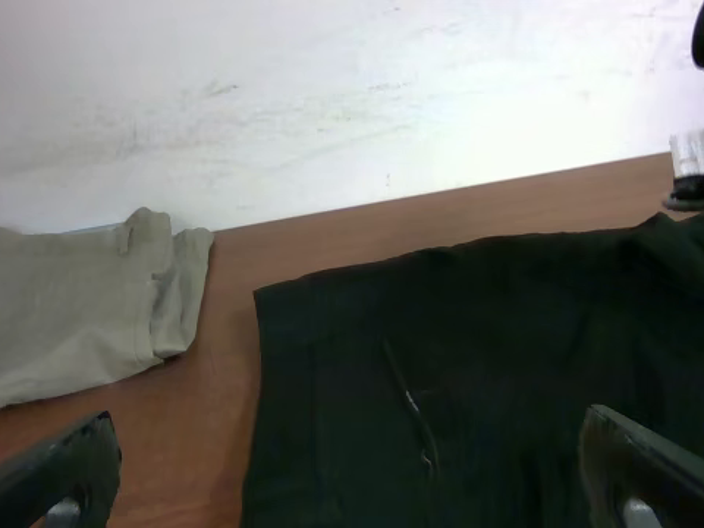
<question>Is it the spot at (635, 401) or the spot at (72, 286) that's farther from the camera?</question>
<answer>The spot at (72, 286)</answer>
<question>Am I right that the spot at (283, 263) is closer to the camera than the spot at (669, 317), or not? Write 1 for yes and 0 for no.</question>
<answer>0</answer>
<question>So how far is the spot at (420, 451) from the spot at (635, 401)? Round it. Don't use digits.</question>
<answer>Six inches</answer>
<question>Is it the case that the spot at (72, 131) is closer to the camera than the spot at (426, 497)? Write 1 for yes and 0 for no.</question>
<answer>0</answer>
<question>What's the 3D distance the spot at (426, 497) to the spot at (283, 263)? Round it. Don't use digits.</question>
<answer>Twelve inches</answer>
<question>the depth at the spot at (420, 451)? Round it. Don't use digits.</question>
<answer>Eleven inches</answer>
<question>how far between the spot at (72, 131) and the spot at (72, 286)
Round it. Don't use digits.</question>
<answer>Eight inches</answer>
